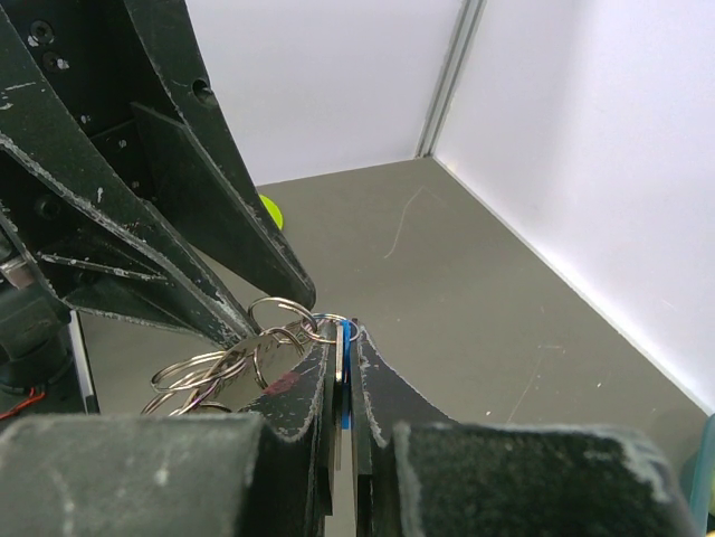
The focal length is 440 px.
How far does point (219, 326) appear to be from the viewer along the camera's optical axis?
13.5cm

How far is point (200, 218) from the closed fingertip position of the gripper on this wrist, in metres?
0.070

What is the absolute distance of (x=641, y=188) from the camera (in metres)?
0.638

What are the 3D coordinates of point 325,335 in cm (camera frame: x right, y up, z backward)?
(-1.0, -1.9, -13.1)

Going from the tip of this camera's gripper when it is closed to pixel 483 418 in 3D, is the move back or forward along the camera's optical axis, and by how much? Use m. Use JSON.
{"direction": "forward", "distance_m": 0.389}

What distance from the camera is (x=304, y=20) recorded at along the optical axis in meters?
0.661

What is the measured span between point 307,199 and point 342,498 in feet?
2.280

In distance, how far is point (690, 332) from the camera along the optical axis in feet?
2.059

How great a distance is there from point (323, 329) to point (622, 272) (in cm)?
70.5

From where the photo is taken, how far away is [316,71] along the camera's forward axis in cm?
73.0

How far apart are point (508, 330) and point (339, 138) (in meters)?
0.480

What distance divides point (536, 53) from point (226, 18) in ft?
1.625

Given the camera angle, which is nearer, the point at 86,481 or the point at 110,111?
the point at 86,481

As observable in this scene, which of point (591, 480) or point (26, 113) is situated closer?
point (591, 480)

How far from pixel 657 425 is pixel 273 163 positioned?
2.392ft

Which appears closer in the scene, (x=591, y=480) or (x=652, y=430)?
(x=591, y=480)

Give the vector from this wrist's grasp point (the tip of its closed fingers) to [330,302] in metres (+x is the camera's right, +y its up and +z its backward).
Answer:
(-0.035, -0.023, -0.471)

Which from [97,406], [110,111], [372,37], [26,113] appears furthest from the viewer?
[372,37]

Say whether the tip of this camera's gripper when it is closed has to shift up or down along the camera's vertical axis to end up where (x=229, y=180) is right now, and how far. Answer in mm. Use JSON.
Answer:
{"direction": "up", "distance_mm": 51}

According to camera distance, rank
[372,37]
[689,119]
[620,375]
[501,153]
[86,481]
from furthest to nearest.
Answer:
[501,153], [372,37], [620,375], [689,119], [86,481]

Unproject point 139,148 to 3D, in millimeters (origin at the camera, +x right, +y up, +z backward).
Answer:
(-79, 45, -158)

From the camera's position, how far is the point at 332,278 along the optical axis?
25.74 inches

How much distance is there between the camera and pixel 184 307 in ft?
0.460

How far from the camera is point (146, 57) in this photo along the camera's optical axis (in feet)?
0.428

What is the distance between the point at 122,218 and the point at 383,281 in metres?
0.558

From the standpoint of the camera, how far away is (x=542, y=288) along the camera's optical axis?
730 millimetres

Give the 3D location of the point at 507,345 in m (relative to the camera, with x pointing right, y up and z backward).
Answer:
(0.216, -0.105, -0.628)
